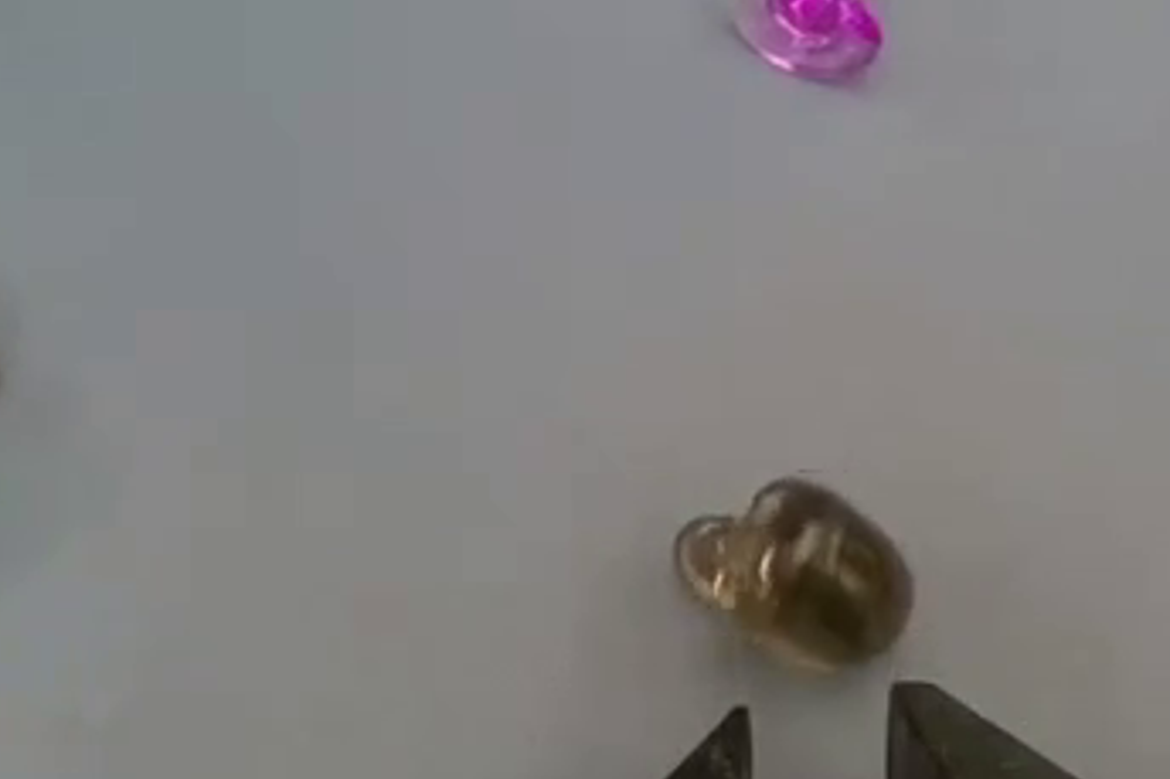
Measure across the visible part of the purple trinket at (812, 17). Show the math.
True size ≈ 2.0 cm
Endpoints: (736, 17), (879, 17)
Apparent size = 879 − 736 = 143 px
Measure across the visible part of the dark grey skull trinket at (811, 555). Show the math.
True size ≈ 1.7 cm
Endpoints: (749, 639), (849, 505)
Apparent size = √((849 − 749)² + (639 − 505)²) = 167 px
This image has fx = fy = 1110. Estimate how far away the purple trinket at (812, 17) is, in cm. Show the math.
Depth = focal length × true size / apparent size = 1110 × 2.0 / 143 = 15.5 cm
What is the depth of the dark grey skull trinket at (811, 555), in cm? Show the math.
Depth = focal length × true size / apparent size = 1110 × 1.7 / 167 = 11.3 cm
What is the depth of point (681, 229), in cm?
14.3
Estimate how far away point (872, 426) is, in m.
0.133
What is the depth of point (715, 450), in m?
0.131
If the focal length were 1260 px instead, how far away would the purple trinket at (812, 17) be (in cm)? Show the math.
Depth = focal length × true size / apparent size = 1260 × 2.0 / 143 = 17.6 cm
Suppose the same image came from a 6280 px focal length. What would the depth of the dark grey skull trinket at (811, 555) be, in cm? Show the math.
Depth = focal length × true size / apparent size = 6280 × 1.7 / 167 = 63.9 cm
